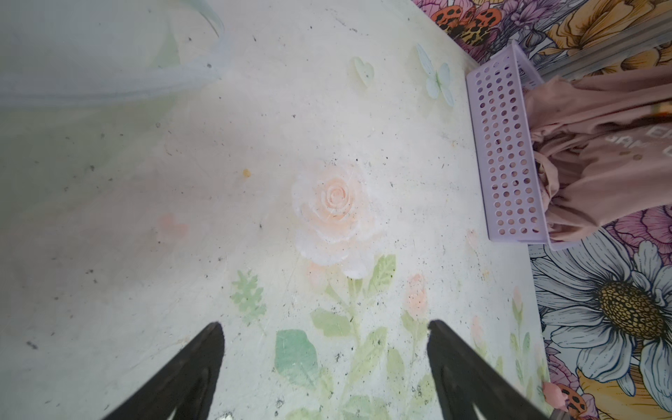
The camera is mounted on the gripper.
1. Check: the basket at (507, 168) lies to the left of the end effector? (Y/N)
N
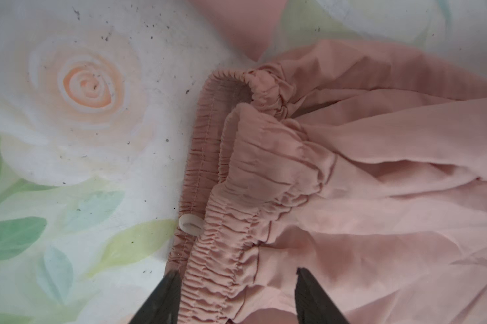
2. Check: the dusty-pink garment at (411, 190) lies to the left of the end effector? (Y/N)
N
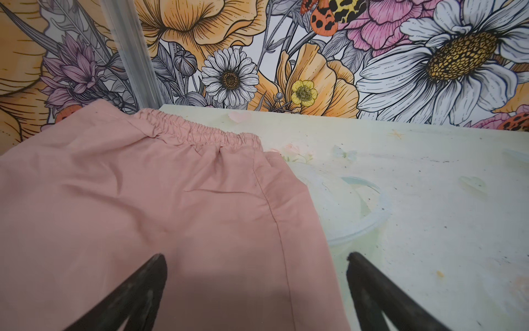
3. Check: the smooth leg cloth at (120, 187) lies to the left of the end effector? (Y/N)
Y
